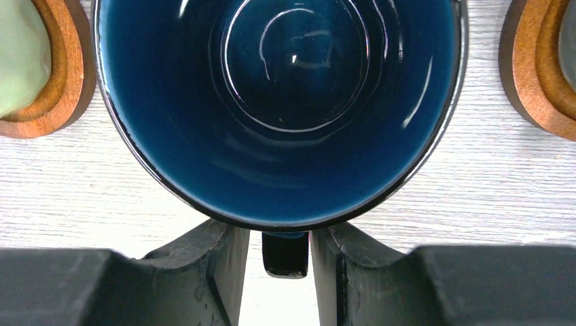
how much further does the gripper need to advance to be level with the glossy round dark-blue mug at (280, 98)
3.9 centimeters or so.

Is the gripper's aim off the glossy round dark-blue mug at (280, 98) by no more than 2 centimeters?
No

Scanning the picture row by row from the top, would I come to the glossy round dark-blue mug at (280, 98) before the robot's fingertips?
Yes.

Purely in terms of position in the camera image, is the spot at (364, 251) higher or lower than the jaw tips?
In the camera image, the spot at (364, 251) appears lower than the jaw tips.

